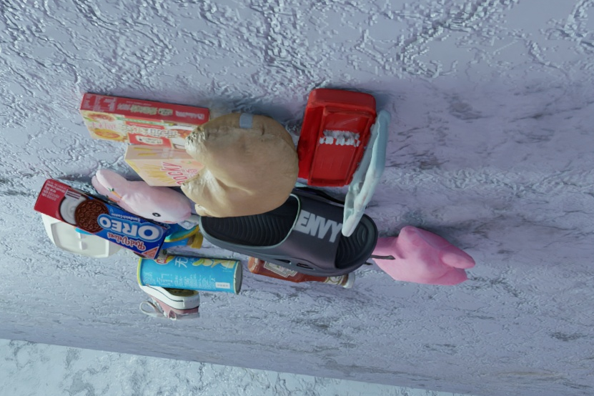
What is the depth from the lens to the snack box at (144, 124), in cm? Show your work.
Opposite edges: (80, 103), (210, 119)
Real size across the view: about 15.9 cm
Size in pixels = sqrt((210 - 80)^2 + (119 - 103)^2) = 131 px
Focal length: about 660 px
Depth = focal length * real size / size in pixels = 660 * 15.9 / 131 = 80.1 cm
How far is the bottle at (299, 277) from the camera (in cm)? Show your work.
Opposite edges: (247, 266), (353, 282)
Real size across the view: about 20.3 cm
Size in pixels = sqrt((353 - 247)^2 + (282 - 266)^2) = 107 px
Depth = focal length * real size / size in pixels = 660 * 20.3 / 107 = 125.2 cm
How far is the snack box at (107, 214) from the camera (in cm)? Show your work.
Opposite edges: (39, 193), (162, 244)
Real size across the view: about 21.3 cm
Size in pixels = sqrt((162 - 39)^2 + (244 - 193)^2) = 133 px
Depth = focal length * real size / size in pixels = 660 * 21.3 / 133 = 105.7 cm
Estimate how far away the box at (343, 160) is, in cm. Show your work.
Opposite edges: (366, 93), (343, 234)
Real size across the view: about 16.6 cm
Size in pixels = sqrt((366 - 343)^2 + (234 - 93)^2) = 143 px
Depth = focal length * real size / size in pixels = 660 * 16.6 / 143 = 76.6 cm
